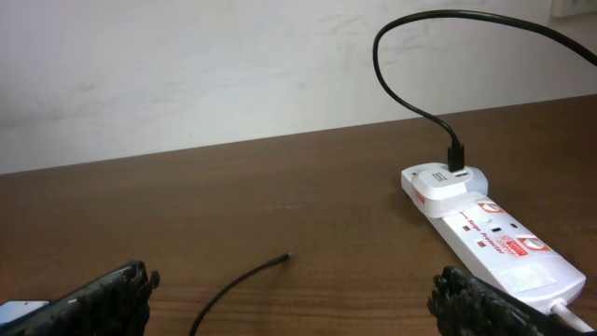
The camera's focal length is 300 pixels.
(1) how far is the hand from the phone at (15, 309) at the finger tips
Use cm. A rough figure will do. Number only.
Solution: 42
